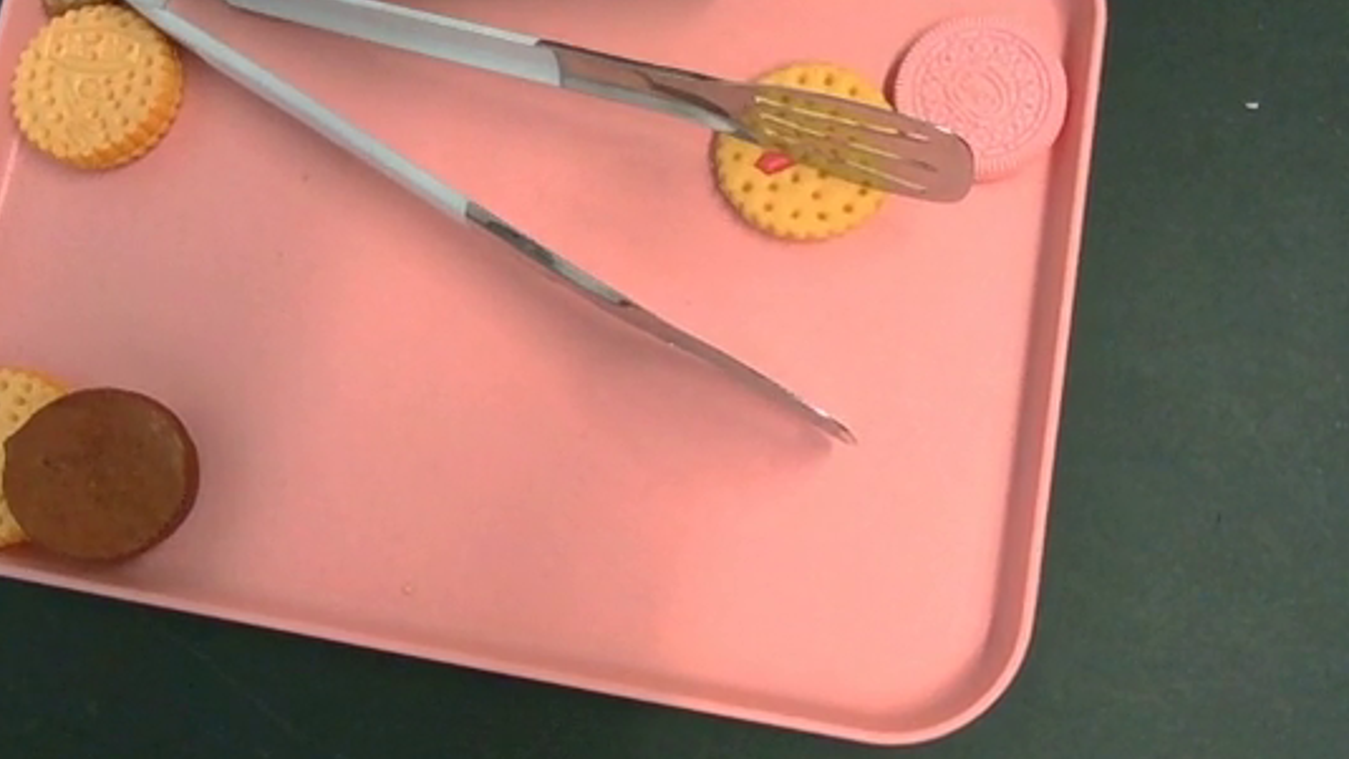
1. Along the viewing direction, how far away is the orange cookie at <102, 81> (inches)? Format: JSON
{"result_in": 12.0}
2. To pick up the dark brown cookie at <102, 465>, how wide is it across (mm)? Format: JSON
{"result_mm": 47}
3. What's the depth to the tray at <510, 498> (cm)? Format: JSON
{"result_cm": 28.6}
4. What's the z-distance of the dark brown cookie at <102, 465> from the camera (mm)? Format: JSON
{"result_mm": 277}
